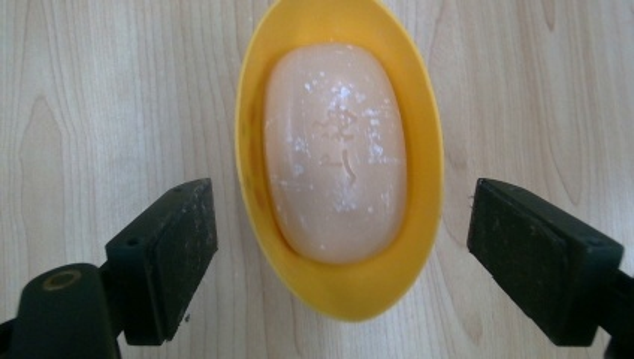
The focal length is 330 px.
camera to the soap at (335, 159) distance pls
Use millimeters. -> About 124 mm from the camera.
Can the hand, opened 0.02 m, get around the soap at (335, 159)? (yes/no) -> No
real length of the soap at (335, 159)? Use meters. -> It's 0.088 m long.
